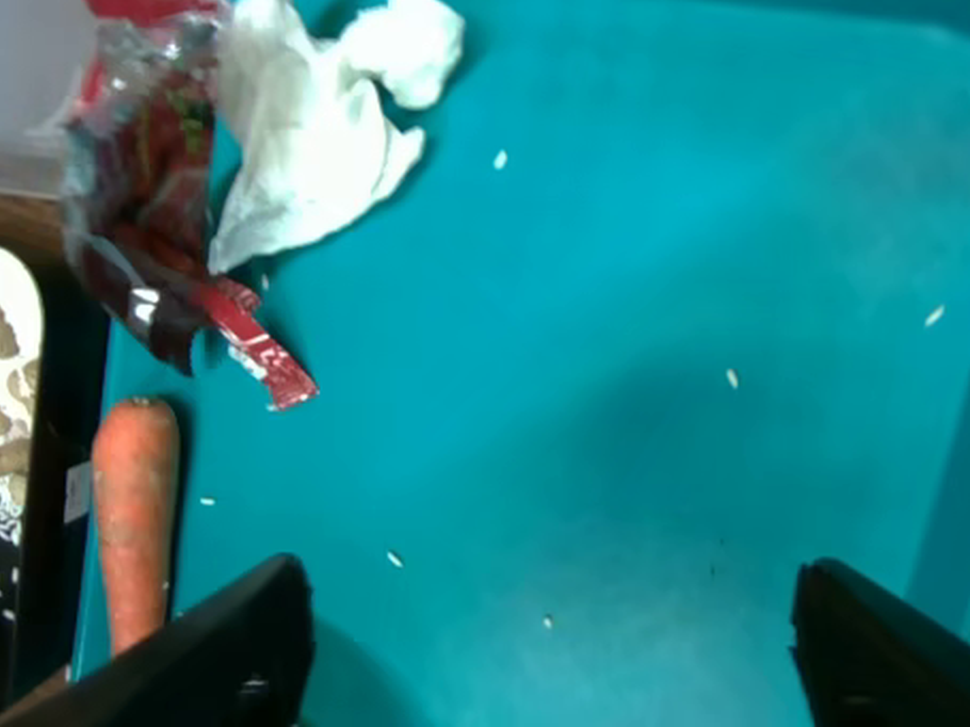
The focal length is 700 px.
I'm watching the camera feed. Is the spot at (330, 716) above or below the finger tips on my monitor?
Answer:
The spot at (330, 716) appears below the finger tips in the image.
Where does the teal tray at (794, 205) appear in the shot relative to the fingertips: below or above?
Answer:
The teal tray at (794, 205) appears above the fingertips in the shot.
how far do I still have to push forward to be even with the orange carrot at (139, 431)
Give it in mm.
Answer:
About 138 millimetres along the axis.
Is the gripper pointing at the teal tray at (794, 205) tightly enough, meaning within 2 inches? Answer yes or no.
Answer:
no
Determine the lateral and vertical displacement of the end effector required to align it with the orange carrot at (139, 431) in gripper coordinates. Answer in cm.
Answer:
To center the orange carrot at (139, 431) on the tool axis, the gripper moves 14.9 centimetres to the left and 6.1 centimetres down.
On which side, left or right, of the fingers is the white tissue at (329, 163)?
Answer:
My answer: left.
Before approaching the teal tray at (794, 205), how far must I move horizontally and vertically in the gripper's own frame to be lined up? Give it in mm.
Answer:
The alignment correction needed for the teal tray at (794, 205) in the gripper's frame is 67 millimetres to the right and 25 millimetres up.
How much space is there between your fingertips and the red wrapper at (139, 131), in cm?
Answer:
It measures 16.9 centimetres.
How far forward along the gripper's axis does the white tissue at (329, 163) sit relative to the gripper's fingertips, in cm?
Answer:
14.3 centimetres forward.
